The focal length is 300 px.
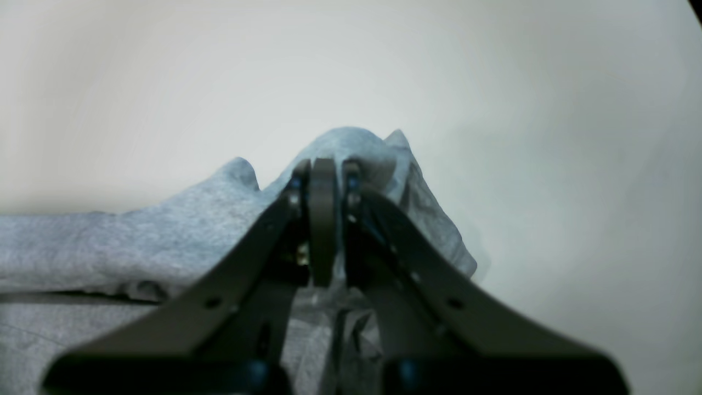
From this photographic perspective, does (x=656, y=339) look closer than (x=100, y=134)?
Yes

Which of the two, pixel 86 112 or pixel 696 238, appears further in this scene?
pixel 86 112

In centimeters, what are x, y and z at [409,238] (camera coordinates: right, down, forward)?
(1.5, 1.0, 7.8)

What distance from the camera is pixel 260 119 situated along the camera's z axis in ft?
0.932

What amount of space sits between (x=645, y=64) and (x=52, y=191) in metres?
0.559

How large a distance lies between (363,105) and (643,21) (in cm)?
26.5

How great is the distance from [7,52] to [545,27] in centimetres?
58.2

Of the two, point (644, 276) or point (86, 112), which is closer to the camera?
point (644, 276)

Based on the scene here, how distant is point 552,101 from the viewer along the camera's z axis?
259mm

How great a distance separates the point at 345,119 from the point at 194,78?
163 mm

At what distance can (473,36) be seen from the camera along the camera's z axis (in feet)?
0.923

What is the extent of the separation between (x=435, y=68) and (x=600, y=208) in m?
0.180

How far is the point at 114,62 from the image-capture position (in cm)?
31.8

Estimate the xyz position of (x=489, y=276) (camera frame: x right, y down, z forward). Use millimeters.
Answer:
(107, 60, 231)

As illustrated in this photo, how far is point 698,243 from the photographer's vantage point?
221 millimetres

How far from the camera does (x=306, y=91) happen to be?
0.938 ft

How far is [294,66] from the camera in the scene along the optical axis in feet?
0.966

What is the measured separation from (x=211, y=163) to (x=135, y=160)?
7.9 cm

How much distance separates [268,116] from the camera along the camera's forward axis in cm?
28.4

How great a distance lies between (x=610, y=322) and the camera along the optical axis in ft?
0.707

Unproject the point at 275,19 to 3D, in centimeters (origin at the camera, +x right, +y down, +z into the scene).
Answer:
(-7.8, -18.4, 31.0)
